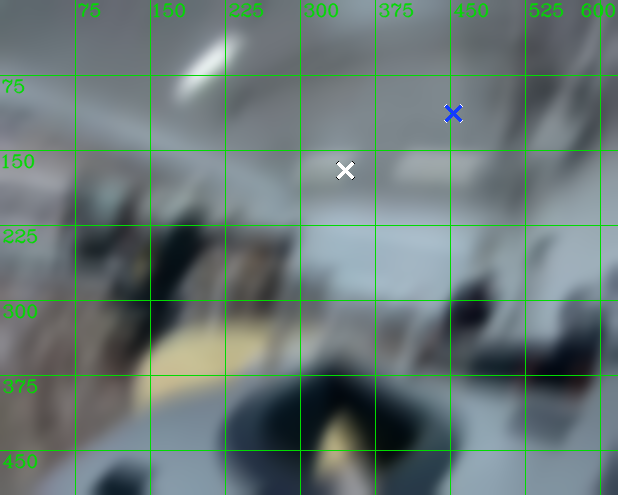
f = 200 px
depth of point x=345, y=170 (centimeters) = 451
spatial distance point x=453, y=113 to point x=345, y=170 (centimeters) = 268
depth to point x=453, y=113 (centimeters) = 209
